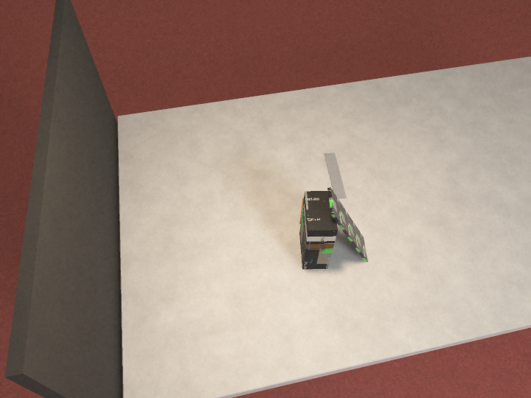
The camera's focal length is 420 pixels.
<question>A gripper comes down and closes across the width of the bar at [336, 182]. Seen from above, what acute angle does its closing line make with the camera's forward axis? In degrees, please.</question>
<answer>84</answer>
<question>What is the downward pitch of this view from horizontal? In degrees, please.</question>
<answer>54</answer>
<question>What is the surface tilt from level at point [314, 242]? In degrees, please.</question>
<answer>90</answer>
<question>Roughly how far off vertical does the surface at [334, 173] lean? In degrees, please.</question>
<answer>90</answer>
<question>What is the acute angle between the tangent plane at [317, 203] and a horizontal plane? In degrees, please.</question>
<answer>0</answer>
